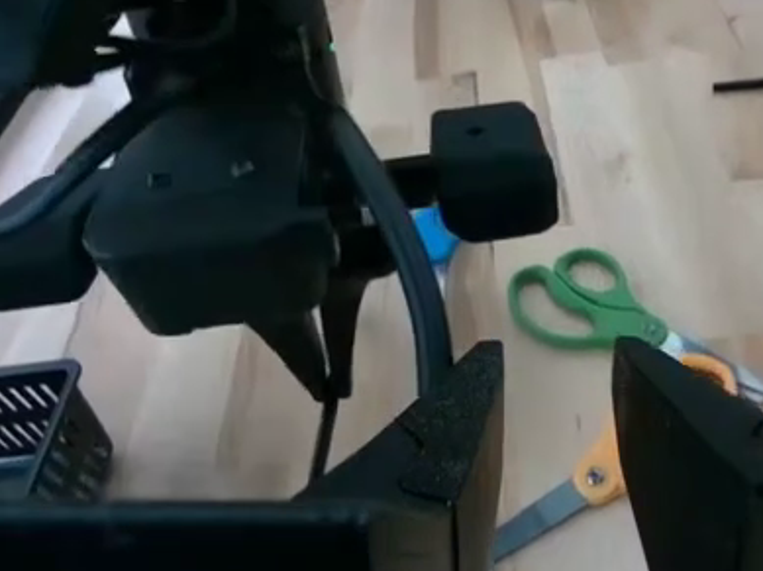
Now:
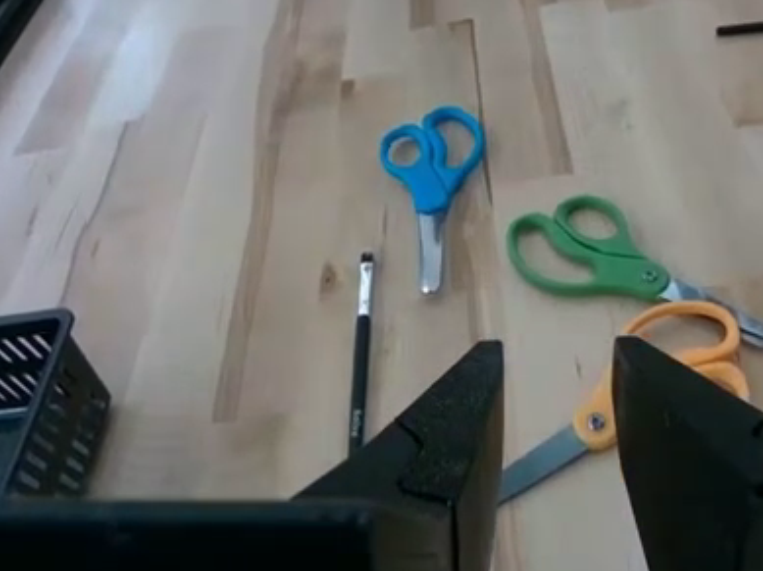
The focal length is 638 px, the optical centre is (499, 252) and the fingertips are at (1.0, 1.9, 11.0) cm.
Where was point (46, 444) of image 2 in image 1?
[49, 494]
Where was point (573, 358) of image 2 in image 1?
[572, 411]
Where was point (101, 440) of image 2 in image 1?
[103, 488]
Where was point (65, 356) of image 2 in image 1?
[71, 405]
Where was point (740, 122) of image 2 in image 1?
[735, 177]
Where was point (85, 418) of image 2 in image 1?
[88, 467]
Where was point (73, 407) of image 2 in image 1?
[76, 456]
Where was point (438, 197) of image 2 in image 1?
[441, 247]
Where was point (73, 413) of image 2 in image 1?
[76, 461]
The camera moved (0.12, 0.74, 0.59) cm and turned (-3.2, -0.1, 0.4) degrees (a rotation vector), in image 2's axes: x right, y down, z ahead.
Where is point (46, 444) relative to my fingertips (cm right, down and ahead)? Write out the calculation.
Match in image 1: (49, 494)
Lens distortion: small
Without the rotation = (49, 494) rotated by (3.2, 0.1, -0.4) degrees = (61, 457)
Disparity in x = 61 - 46 = 15 px
Pixels from centre = 61 - 499 = -438 px
Depth = (focal length * move right - pixels from centre * move ahead) / disparity = (638 * 0.12 - (-438) * 0.59) / 15 = (76.56 - (-258.42)) / 15 = 334.98 / 15 = 22.3 cm
Right of the camera ~ -16.1 cm
Down from the camera ~ 6.8 cm
Offset = (right, down, depth) - fingertips = (-16.1, 6.8, 22.3) - (1.0, 1.9, 11.0) = (-17.1, 4.9, 11.3) cm
Between the fingers? no
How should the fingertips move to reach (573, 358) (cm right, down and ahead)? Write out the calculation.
Match in image 1: (572, 411)
Lens distortion: small
Without the rotation = (572, 411) rotated by (3.2, 0.1, -0.4) degrees = (573, 373)
Disparity in y = 373 - 358 = 15 px
Pixels from centre = 373 - 252 = 121 px
Depth = (focal length * move down - pixels from centre * move ahead) / disparity = (638 * 0.74 - 121 * 0.59) / 15 = (472.12 - 71.39) / 15 = 400.73 / 15 = 26.7 cm
Right of the camera = (x - centre x) * depth / focal length = (573 - 499) * 26.7 / 638 = 3.1 cm
Down from the camera = (y - centre y) * depth / focal length = (358 - 252) * 26.7 / 638 = 4.4 cm
Offset = (right, down, depth) - fingertips = (3.1, 4.4, 26.7) - (1.0, 1.9, 11.0) = (2.1, 2.5, 15.7) cm
Between the fingers? no
